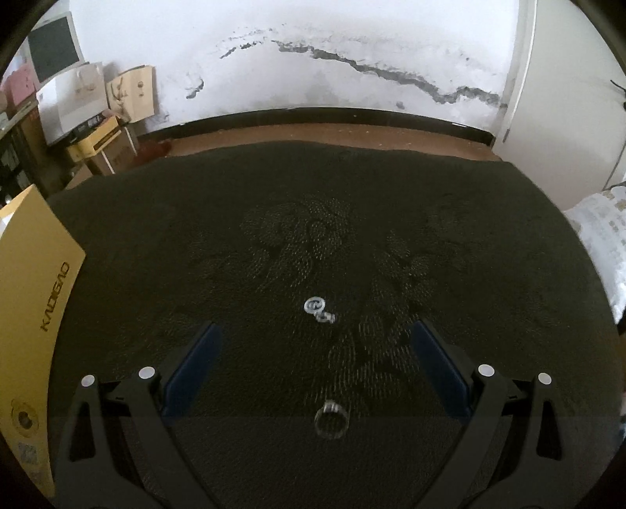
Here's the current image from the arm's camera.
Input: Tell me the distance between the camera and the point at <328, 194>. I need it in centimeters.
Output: 21.7 cm
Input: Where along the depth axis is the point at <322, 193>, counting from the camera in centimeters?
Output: 21.8 cm
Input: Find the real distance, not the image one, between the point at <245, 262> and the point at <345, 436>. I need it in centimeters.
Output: 13.5 cm
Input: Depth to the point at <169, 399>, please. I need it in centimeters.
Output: 5.6 cm
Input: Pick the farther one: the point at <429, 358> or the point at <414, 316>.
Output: the point at <414, 316>
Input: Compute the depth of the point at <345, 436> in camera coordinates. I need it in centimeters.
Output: 10.4 cm
